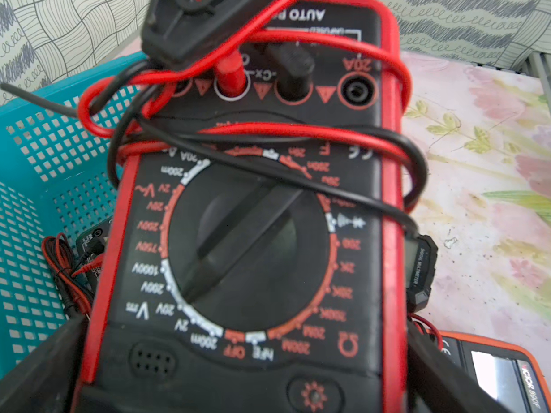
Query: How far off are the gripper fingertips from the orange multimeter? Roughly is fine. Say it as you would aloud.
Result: Twenty-six centimetres
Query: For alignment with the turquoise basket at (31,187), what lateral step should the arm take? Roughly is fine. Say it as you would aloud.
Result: Twenty-four centimetres to the left
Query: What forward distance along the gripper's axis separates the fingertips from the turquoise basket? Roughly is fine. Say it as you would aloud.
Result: Twenty-five centimetres
